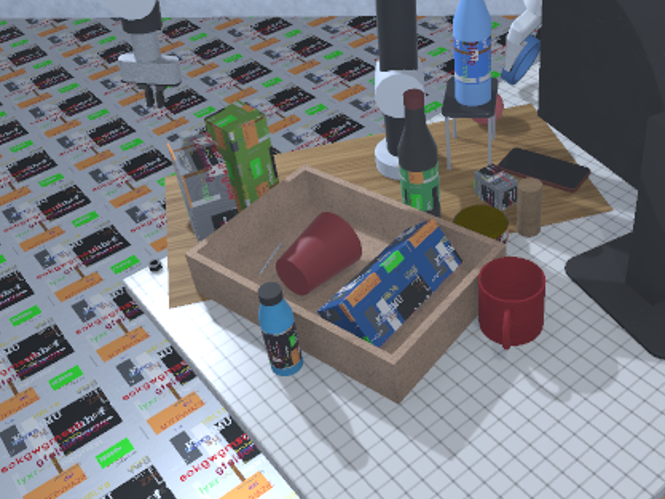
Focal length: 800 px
[request] Which object lies further away from the lens, the bottle at (279, 330) or the box at (244, 150)? Format: JSON
[reply] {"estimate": "box"}
[request] What is the distance between the camera and the spot at (281, 160)? (Unit: m) Format: JSON
[reply] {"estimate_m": 1.46}
[request] How far is the spot at (471, 48) from me, looking through this camera? (Unit: m) Format: JSON
[reply] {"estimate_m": 1.23}
[request] what is distance of the spot at (158, 267) to the camera
(Unit: m) Format: JSON
[reply] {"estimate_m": 1.27}
[request] Identify whichever of the spot at (405, 228) and the spot at (375, 324) lies farther from the camera. Format: JSON
[reply] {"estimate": "spot at (405, 228)"}
[request] In this picture, how far from the camera is the spot at (528, 78)? (Unit: m) Format: JSON
[reply] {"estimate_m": 1.58}
[request] Based on this photo, what's the distance between the spot at (471, 48) and the bottle at (279, 330)? (Unit: m) Format: JSON
[reply] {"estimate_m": 0.55}
